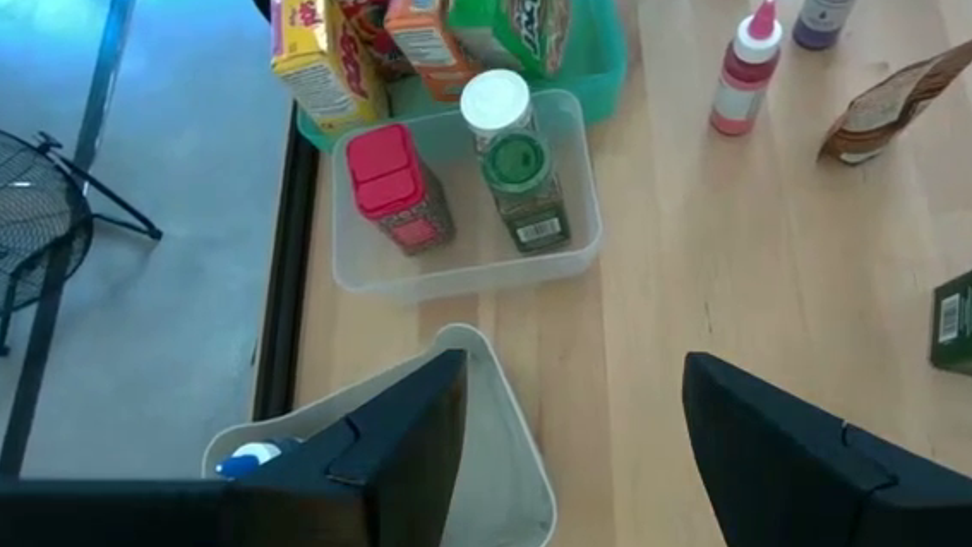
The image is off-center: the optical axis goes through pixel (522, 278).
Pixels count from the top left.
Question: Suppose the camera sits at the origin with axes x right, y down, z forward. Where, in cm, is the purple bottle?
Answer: (22.5, -19.8, 41.6)

